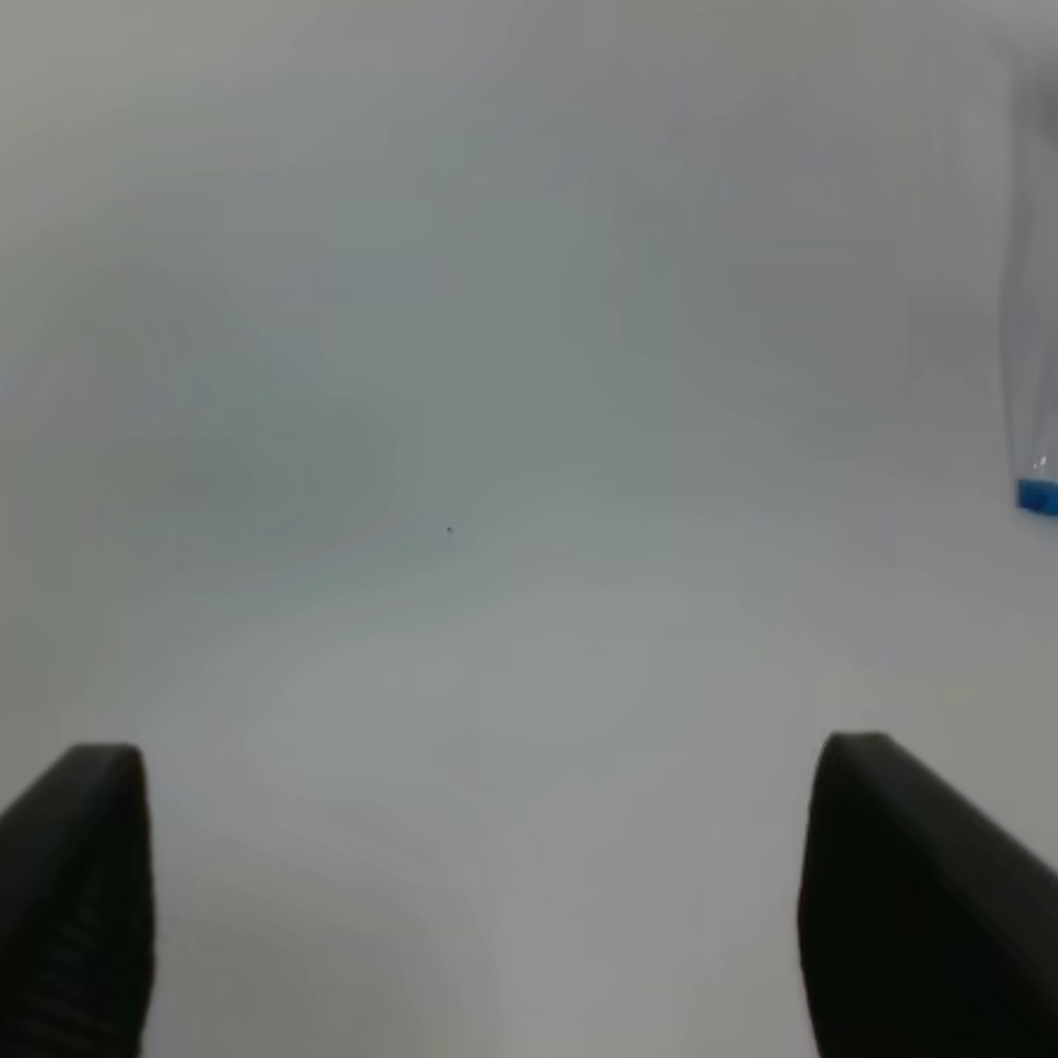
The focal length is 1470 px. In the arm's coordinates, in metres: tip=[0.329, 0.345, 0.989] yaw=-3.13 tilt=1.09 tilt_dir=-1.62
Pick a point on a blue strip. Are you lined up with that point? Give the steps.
Blue strip: pixel (1039, 497)
Spot straight below the gripper: below the picture
Offset right in the picture ≈ 0.196 m
Offset up in the picture ≈ 0.215 m
Picture right, in the arm's axes = (cos(yaw), sin(yaw)) = (cos(-3.13), sin(-3.13)) = (-1.000, -0.012)
Picture up, in the arm's axes = (-sin(yaw), cos(yaw)) = (0.012, -1.000)
Move = offset right × picture right + offset up × picture up = 0.196 × (-1.000, -0.012) + 0.215 × (0.012, -1.000) = (-0.193, -0.217) m
Goal = tip + move = (0.329, 0.345) + (-0.193, -0.217) = (0.136, 0.128) m
Length of the move = √((-0.193)² + (-0.217)²) = 0.290 m
Lined up (within 0.02 m)? 0.290 ≥ 0.02, so no
